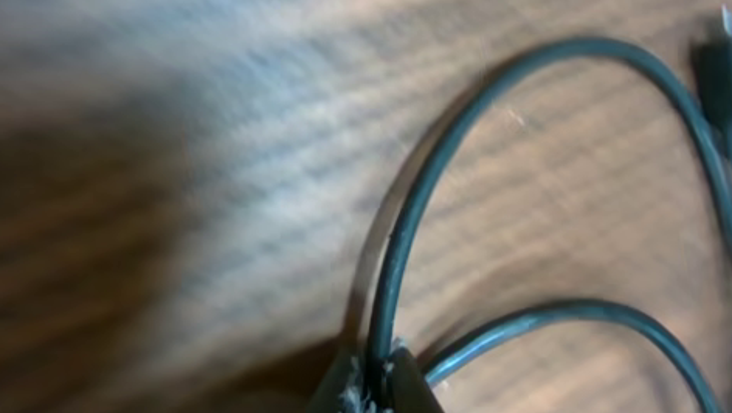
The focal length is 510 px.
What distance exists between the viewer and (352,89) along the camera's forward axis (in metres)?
0.092

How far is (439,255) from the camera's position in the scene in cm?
10.5

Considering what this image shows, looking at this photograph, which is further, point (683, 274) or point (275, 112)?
point (683, 274)

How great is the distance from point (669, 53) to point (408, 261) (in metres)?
0.094

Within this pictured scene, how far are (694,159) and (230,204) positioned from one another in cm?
13.0

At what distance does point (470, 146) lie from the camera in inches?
4.13

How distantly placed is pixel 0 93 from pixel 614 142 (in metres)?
0.126

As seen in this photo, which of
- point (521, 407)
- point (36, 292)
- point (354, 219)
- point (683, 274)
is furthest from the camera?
point (683, 274)

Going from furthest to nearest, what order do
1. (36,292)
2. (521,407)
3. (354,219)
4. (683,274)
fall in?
1. (683,274)
2. (521,407)
3. (354,219)
4. (36,292)

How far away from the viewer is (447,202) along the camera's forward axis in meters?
0.104

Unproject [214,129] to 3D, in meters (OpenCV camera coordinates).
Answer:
(-0.025, -0.013, 0.082)

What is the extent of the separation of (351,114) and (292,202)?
0.019m

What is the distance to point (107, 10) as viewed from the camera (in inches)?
2.89

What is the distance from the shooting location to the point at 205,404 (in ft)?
0.286

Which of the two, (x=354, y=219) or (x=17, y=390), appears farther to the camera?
(x=354, y=219)

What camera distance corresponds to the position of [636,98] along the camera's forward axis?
126 millimetres

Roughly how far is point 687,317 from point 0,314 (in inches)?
6.58

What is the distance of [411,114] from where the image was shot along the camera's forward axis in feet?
0.322

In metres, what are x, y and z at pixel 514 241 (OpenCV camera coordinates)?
(0.034, 0.008, 0.113)

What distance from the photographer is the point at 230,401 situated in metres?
0.089

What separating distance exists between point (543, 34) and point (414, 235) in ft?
0.178

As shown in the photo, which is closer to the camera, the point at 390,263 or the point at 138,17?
the point at 138,17

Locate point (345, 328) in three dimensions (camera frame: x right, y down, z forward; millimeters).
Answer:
(-4, 23, 97)
